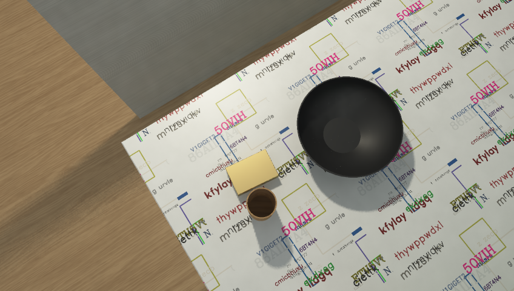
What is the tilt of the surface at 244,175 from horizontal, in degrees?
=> 0°
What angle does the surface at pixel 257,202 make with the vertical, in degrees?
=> 90°
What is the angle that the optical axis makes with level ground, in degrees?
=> 75°
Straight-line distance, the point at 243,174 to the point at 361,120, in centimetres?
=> 23.5 cm
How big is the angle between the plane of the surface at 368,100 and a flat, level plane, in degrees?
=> 46°
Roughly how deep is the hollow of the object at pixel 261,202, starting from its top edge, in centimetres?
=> 7.7 cm
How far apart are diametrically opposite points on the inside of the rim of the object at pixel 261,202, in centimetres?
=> 4.3 cm
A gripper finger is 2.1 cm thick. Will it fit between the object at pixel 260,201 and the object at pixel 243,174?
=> No
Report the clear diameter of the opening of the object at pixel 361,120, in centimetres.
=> 17.1 cm
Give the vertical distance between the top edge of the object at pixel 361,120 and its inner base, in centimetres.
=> 5.6 cm
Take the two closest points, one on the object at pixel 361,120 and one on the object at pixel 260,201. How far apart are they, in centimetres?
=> 8.5 cm
